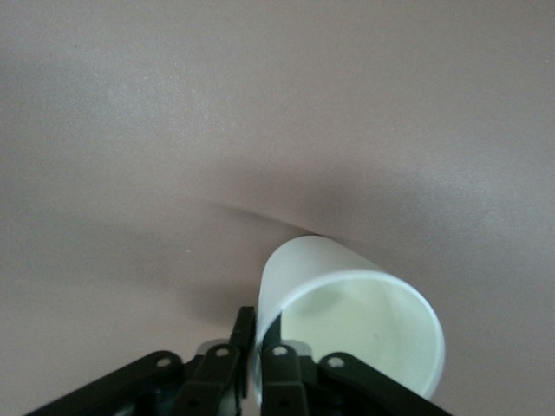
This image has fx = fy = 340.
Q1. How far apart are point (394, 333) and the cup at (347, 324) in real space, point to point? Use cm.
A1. They're about 3.6 centimeters apart.

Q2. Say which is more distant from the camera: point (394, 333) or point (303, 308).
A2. That's point (303, 308).

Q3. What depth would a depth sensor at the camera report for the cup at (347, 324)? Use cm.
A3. About 20.5 centimeters from the camera.

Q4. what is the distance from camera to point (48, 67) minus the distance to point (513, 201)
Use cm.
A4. Close to -3.0 centimeters.

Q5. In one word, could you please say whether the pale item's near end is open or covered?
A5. Open

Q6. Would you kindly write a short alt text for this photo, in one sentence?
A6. A black robotic gripper grasps the rim of a pale, round container against a plain greyish-beige surface.

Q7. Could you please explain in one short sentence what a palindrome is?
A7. A palindrome is a word or phrase that reads the same forwards and backwards, such as "level".

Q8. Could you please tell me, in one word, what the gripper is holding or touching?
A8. Cup

